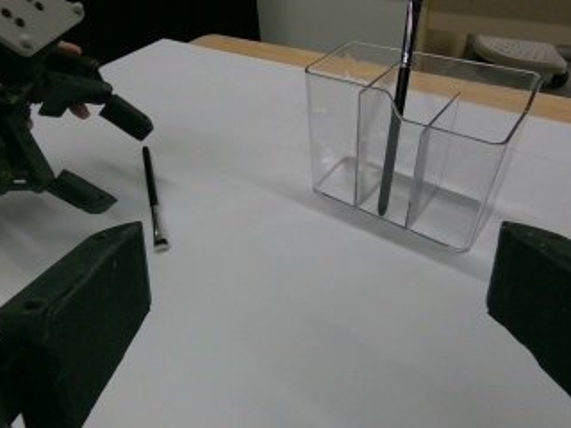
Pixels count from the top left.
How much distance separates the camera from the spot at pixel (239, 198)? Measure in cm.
32 cm.
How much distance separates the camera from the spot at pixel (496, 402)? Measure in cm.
19 cm.
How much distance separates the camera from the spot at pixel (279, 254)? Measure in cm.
27 cm.
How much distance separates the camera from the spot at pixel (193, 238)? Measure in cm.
29 cm.
